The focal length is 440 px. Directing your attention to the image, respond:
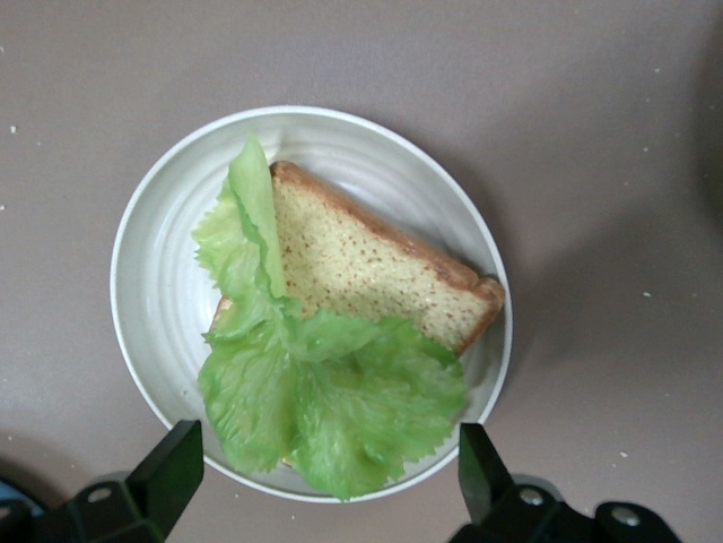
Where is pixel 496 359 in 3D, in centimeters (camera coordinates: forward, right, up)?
(19.8, 6.0, -3.9)

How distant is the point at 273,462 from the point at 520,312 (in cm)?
14.0

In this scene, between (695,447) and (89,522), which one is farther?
(695,447)

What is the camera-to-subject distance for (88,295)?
0.865 feet

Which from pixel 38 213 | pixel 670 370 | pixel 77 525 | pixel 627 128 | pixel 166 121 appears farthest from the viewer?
pixel 38 213

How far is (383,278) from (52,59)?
21.4 centimetres

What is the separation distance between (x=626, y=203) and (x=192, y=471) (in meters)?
0.204

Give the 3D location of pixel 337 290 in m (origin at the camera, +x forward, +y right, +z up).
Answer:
(0.196, -0.012, -0.007)

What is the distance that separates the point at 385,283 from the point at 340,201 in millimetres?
41

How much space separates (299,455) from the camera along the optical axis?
0.690ft

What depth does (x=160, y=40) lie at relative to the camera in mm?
218

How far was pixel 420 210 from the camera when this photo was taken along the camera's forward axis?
20.0 cm

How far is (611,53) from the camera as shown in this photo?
0.593ft

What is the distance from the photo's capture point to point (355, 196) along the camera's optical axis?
0.685ft

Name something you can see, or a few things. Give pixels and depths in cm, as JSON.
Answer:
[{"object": "speckled brown bread slice", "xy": [377, 272], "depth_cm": 19.0}]

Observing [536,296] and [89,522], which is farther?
[536,296]

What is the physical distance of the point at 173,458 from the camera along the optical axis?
0.127 m

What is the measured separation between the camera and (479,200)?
206mm
